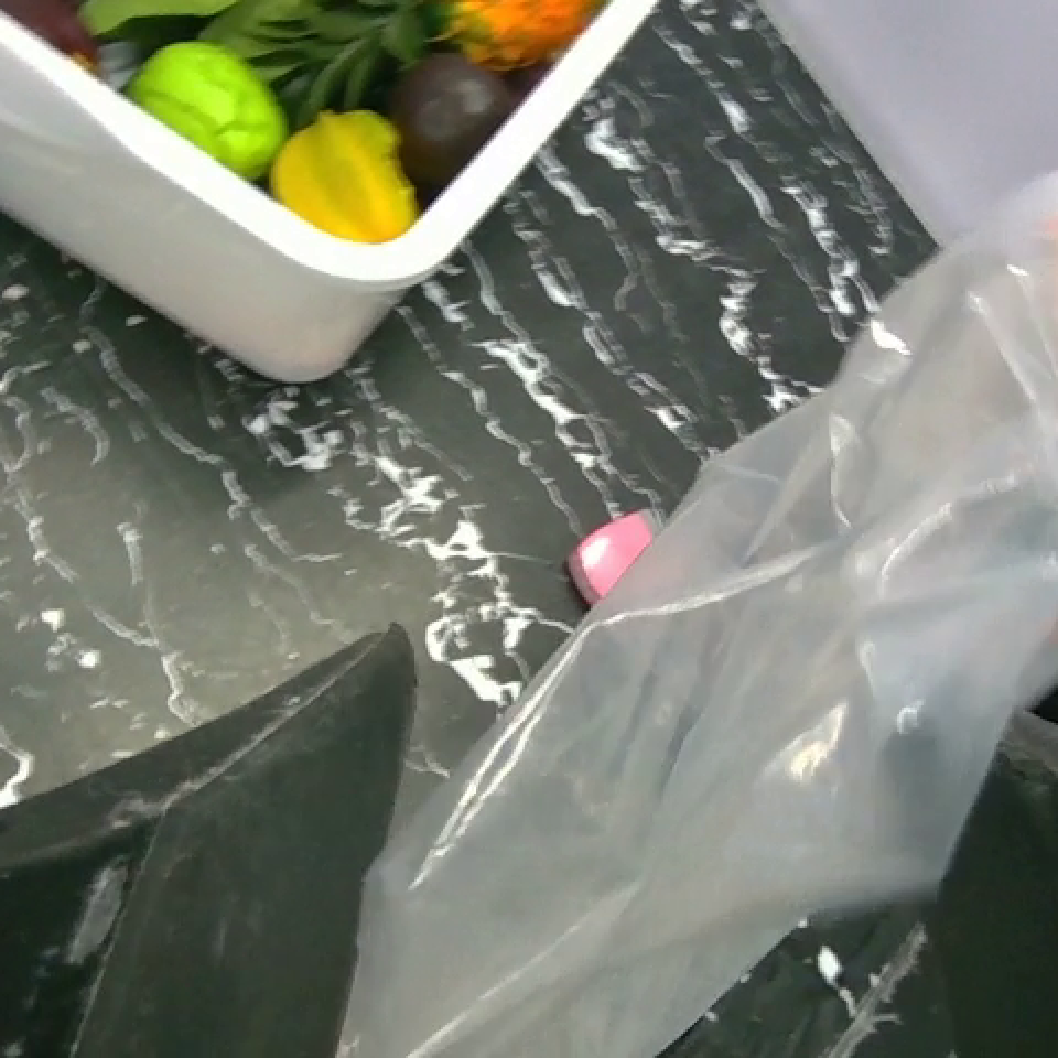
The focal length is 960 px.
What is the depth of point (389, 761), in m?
0.142
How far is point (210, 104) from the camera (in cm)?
42.5
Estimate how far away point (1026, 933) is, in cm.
8.8
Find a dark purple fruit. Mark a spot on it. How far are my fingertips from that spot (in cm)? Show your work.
Where the fingertips would meet: pixel (640, 658), depth ≈ 14.9 cm
Dark purple fruit: pixel (452, 100), depth ≈ 43.5 cm
Ahead = object depth - fingertip depth = 43.5 - 14.9 = 28.6 cm
Right of the fingertips ≈ -9.0 cm
Down from the fingertips ≈ -22.0 cm
Total distance = sqrt(ahead^2 + right^2 + down^2) = sqrt(28.6^2 + (-9.0)^2 + (-22.0)^2) = 37.2 cm
